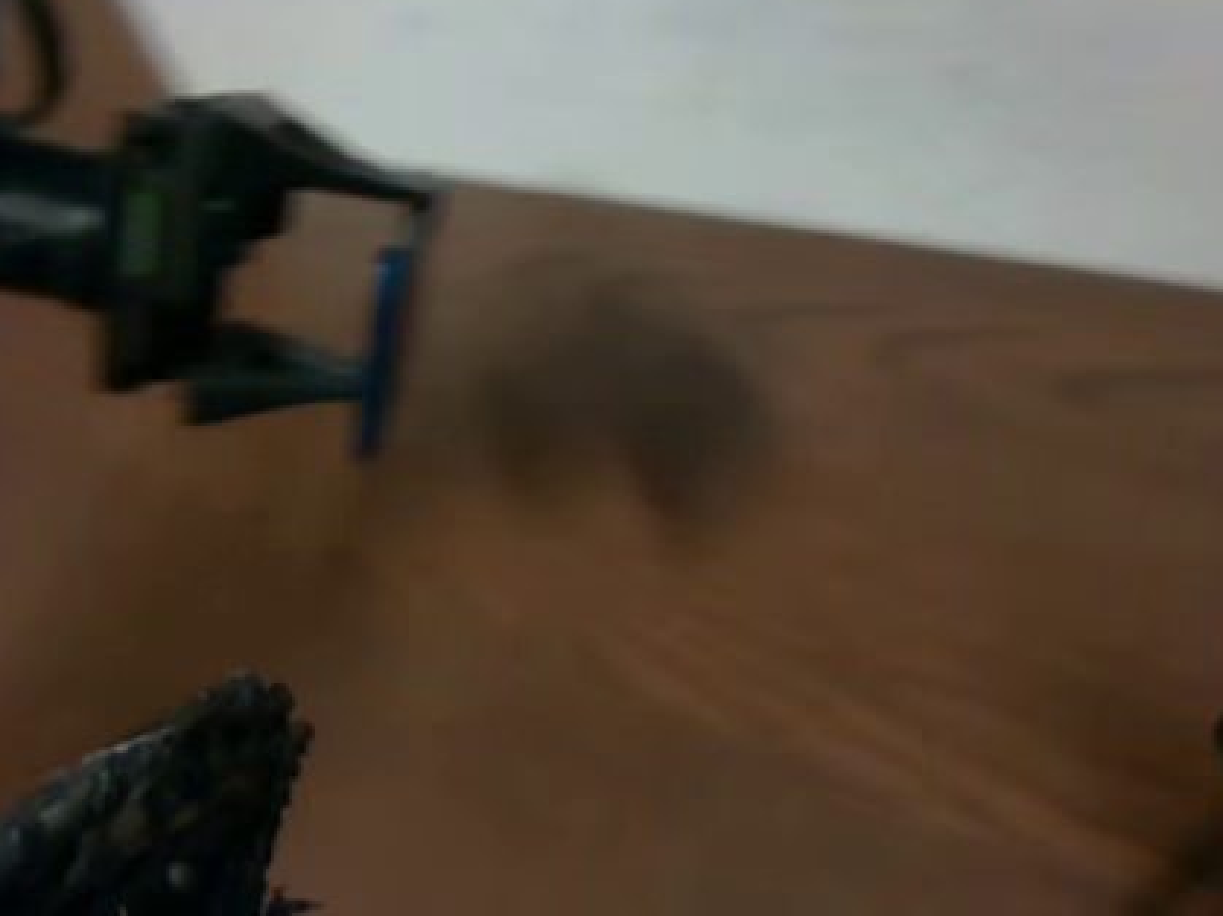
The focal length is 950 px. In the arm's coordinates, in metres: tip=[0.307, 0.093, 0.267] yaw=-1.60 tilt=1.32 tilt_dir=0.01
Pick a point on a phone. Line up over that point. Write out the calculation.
Phone: at (389, 336)
Where the gripper would land: below the picture
Error right in the picture ≈ -0.124 m
Error up in the picture ≈ 0.195 m
Picture right, in the arm's axes = (cos(yaw), sin(yaw)) = (cos(-1.60), sin(-1.60)) = (-0.029, -1.000)
Picture up, in the arm's axes = (-sin(yaw), cos(yaw)) = (1.000, -0.029)
Move = error right × picture right + error up × picture up = -0.124 × (-0.029, -1.000) + 0.195 × (1.000, -0.029) = (0.199, 0.118) m
Goal = tip + move = (0.307, 0.093) + (0.199, 0.118) = (0.506, 0.211) m
Distance to move = √(0.199² + 0.118²) = 0.231 m
Lined up already (within 0.02 m)? 0.231 ≥ 0.02, so no
